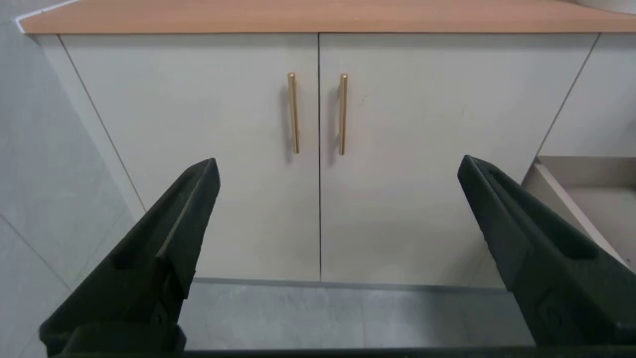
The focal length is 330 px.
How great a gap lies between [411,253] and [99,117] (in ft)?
2.408

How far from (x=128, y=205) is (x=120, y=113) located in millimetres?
239

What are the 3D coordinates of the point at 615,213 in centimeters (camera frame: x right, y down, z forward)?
(70.6, 6.4, 74.1)

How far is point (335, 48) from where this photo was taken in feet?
1.599

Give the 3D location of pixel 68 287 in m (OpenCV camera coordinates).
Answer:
(-0.448, 0.185, 0.576)

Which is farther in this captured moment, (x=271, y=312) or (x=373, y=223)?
(x=271, y=312)

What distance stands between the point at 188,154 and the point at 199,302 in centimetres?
55.1

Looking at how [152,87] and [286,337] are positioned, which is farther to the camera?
[286,337]

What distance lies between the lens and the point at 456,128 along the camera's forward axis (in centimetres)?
57.1

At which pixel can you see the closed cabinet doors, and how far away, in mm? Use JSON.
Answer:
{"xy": [199, 148], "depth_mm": 618}

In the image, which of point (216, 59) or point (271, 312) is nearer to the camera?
point (216, 59)

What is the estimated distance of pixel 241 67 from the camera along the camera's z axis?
0.511 metres

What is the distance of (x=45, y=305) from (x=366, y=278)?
69.2 centimetres

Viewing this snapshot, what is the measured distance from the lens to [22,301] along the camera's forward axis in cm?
49.0

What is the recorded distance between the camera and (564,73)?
500mm

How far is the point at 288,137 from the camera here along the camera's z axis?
1.958ft

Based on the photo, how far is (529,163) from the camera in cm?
61.3

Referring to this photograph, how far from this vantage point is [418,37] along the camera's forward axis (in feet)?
1.542
